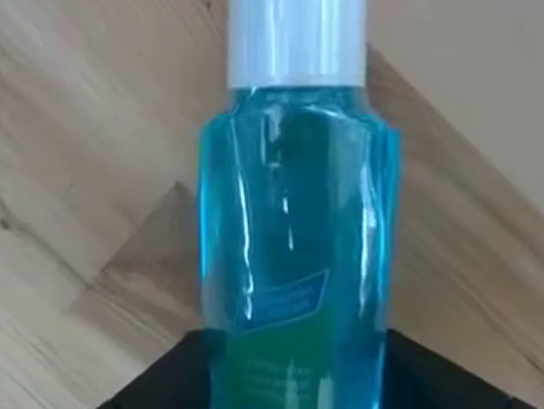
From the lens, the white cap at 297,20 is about 8.5 cm away.
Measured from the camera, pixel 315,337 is 8.7 cm away.
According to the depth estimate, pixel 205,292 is 9.6 cm from the camera.
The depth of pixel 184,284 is 11.0 cm.
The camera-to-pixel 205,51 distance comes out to 10.2 cm.
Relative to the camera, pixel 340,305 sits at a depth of 8.7 cm.
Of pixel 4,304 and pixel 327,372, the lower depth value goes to pixel 327,372.
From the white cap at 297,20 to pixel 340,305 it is 4.5 cm.
